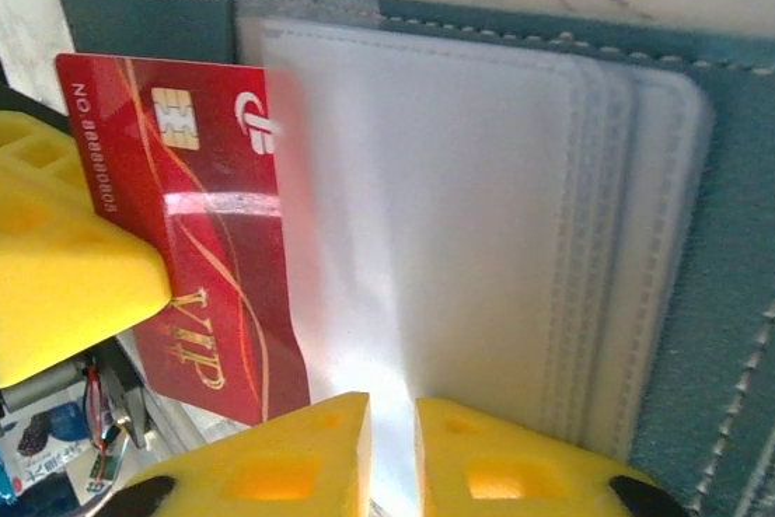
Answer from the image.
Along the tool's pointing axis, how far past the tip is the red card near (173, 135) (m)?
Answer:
0.03 m
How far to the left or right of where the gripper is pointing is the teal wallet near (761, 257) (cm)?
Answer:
Right by 4 cm
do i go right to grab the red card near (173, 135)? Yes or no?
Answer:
No
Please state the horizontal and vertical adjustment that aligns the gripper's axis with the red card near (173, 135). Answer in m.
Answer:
Left by 0.04 m and up by 0.04 m
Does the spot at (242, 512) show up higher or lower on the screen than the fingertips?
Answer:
Lower
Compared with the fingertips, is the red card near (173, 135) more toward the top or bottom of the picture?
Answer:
Top
